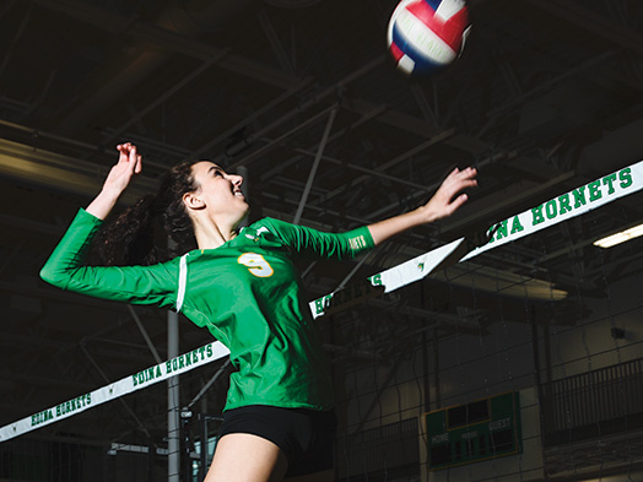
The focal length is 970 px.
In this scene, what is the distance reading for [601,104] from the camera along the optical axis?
13.0 meters

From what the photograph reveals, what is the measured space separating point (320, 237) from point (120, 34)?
22.9 feet

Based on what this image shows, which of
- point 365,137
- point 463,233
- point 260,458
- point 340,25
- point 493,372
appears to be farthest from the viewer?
point 493,372

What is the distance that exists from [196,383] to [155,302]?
16706 millimetres

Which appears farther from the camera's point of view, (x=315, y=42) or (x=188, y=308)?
(x=315, y=42)

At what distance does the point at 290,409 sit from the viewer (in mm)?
2774

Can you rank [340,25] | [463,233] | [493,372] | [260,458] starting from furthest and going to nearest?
[493,372] > [463,233] > [340,25] > [260,458]

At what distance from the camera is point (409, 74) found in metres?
5.02

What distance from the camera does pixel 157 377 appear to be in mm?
5817

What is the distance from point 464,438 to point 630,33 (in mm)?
8902

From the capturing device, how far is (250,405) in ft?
9.16

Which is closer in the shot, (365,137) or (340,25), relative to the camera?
(340,25)

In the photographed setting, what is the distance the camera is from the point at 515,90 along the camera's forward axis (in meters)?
12.4

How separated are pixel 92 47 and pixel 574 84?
607cm

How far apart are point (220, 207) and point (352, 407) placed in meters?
20.9

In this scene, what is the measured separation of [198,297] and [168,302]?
142mm

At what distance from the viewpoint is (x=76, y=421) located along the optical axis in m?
24.4

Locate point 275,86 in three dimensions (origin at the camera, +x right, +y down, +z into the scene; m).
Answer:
(-0.53, -1.79, 11.26)

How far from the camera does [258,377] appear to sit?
9.29 feet

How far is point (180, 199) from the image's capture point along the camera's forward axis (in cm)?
337

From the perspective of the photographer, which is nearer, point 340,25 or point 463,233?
point 340,25

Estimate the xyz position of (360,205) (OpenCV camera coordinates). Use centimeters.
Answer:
(60, -56, 1521)

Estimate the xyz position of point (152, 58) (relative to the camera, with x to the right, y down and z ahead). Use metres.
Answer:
(-1.78, -1.93, 10.23)
